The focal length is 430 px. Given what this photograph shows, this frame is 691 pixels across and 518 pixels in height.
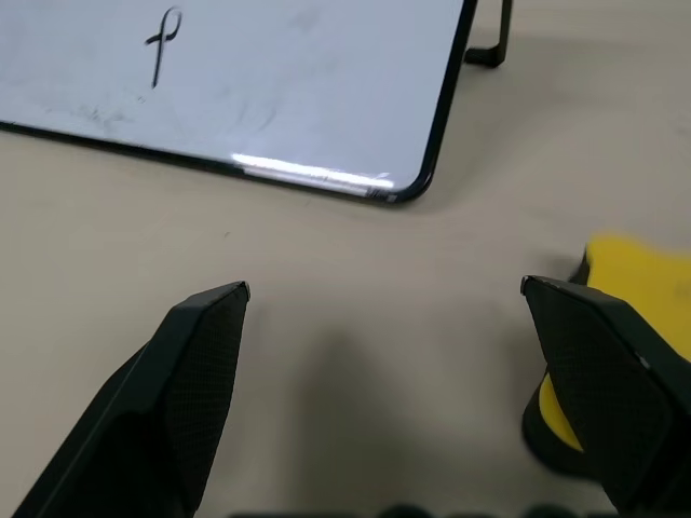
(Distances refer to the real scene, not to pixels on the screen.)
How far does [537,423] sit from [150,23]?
8.11 inches

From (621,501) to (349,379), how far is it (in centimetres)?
6.6

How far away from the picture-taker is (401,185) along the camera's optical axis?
0.15m

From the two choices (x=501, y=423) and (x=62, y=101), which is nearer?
(x=501, y=423)

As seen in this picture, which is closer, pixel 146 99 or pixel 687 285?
pixel 687 285

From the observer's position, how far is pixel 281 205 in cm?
16.1

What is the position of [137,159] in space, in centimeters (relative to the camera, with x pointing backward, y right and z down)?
(-18.7, -8.9, -4.4)

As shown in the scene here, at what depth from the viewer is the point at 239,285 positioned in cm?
9.7

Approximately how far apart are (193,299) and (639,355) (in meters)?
0.08

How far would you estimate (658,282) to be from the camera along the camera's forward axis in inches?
4.19

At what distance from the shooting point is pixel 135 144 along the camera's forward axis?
0.595ft

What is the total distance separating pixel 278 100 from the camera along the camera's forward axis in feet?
0.53

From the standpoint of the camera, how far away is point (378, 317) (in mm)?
128

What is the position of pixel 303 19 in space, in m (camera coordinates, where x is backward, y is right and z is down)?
(-0.161, -0.014, -0.091)

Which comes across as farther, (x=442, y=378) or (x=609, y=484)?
(x=442, y=378)

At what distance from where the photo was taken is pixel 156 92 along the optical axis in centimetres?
17.9

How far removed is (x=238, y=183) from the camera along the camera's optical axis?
17.0 centimetres

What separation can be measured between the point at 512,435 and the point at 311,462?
2.00 inches

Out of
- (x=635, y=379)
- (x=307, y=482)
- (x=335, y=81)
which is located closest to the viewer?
(x=635, y=379)

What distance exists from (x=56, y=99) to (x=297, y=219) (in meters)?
0.13

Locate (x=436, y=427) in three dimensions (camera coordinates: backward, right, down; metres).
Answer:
(-0.109, 0.025, 0.044)

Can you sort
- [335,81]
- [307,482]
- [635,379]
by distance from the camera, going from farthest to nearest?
1. [335,81]
2. [307,482]
3. [635,379]

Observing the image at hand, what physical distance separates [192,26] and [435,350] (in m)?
0.16
